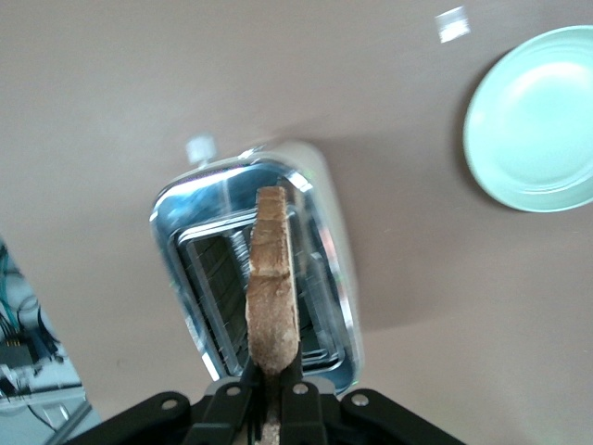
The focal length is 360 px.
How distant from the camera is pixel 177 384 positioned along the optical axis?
593 millimetres

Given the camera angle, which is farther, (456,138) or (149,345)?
(149,345)

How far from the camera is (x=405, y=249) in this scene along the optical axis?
1.588ft

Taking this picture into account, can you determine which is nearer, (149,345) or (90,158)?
(90,158)

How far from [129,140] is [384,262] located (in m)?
0.380

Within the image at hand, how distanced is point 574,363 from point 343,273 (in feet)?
1.408

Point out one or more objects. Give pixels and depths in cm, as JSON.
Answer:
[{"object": "slice", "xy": [271, 277], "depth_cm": 14.9}]

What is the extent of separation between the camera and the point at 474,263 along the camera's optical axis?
0.480m

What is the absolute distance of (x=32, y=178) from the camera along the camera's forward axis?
1.658 feet

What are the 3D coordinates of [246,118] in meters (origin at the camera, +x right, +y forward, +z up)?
(-0.067, 0.452, 0.137)

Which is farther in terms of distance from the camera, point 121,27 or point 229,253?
point 121,27

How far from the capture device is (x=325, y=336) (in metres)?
0.329

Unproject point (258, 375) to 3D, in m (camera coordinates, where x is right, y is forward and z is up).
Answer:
(-0.015, 0.132, -0.055)

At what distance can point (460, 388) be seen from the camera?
544 millimetres

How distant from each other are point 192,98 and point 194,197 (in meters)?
0.212

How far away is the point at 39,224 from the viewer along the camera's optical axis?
0.527 meters

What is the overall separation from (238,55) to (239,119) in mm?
74

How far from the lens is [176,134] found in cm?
46.7
